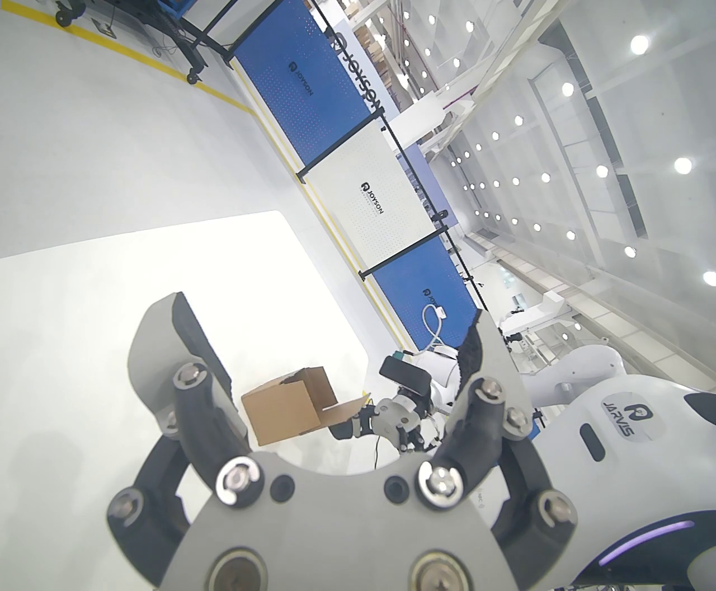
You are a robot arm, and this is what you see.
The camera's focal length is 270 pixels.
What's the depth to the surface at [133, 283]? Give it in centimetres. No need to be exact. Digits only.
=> 35
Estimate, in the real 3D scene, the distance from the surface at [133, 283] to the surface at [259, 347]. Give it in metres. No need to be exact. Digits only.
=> 0.23
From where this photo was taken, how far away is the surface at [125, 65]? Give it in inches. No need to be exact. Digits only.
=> 56
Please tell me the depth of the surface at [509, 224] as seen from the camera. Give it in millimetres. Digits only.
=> 6607
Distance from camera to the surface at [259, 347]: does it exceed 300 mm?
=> yes
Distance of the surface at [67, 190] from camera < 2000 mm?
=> yes
